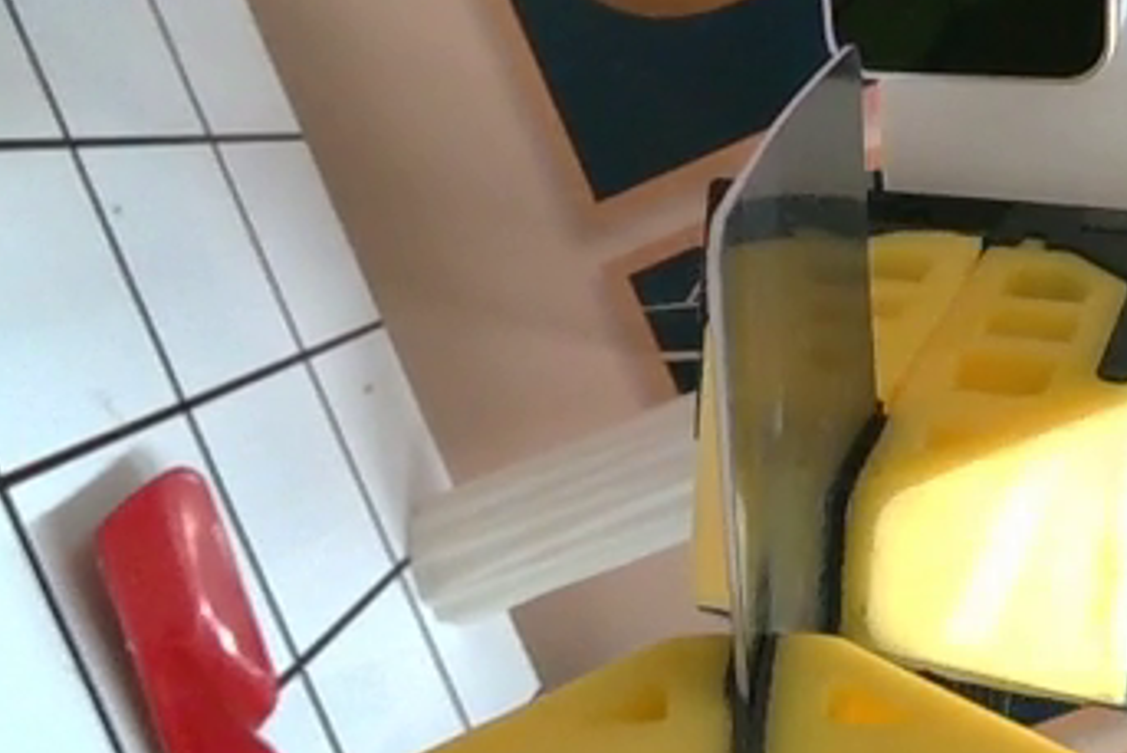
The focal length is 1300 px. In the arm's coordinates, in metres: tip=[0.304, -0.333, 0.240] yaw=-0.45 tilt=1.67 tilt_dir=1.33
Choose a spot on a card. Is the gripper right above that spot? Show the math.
Card: pixel (790, 389)
Where the gripper would land: left of the image
Offset right in the image ≈ -0.017 m (measured in the arm's xy plane; from this camera angle, the point appears right of the landing spot)
Offset up in the image ≈ 0.010 m
Image right, in the arm's axes = (cos(yaw), sin(yaw)) = (cos(-0.45), sin(-0.45)) = (0.900, -0.435)
Image up, in the arm's axes = (-sin(yaw), cos(yaw)) = (0.435, 0.900)
Move = offset right * image right + offset up * image up = -0.017 * (0.900, -0.435) + 0.010 * (0.435, 0.900) = (-0.011, 0.016) m
Target = tip + move = (0.304, -0.333) + (-0.011, 0.016) = (0.293, -0.317) m
Length of the move = sqrt((-0.011)^2 + 0.016^2) = 0.019 m
Lined up (within 0.02 m)? 0.019 < 0.02, so yes
